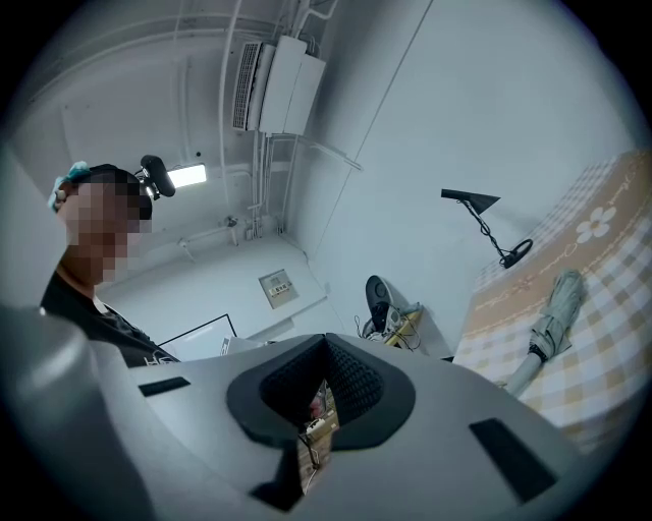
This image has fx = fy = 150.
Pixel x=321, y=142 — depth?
approx. 159 cm
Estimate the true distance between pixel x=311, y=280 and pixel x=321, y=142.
approx. 203 cm
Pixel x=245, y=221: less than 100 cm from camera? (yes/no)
no
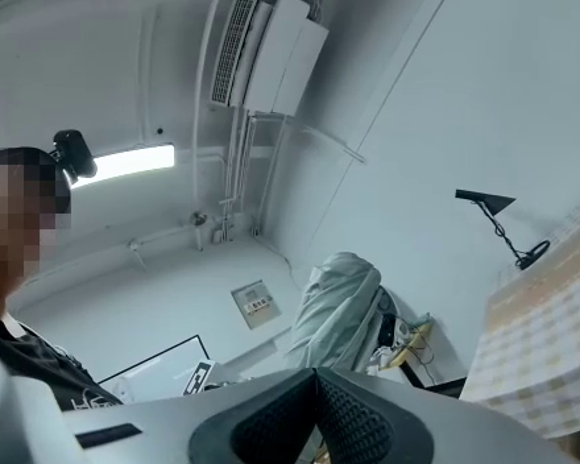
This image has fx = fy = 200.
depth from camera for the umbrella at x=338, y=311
approx. 16 cm
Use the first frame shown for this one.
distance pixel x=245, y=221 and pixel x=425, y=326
approx. 283 cm
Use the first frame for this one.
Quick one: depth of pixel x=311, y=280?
approx. 257 cm
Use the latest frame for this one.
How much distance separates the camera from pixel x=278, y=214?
approx. 284 cm
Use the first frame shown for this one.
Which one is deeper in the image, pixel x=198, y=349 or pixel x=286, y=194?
pixel x=286, y=194
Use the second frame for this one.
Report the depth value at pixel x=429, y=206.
approx. 121 cm
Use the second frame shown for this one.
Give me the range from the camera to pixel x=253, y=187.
approx. 275 cm
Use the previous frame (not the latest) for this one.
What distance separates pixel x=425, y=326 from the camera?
approx. 129 cm
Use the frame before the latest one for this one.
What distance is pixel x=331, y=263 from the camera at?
approx. 222 cm
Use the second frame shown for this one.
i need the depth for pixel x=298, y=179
approx. 235 cm
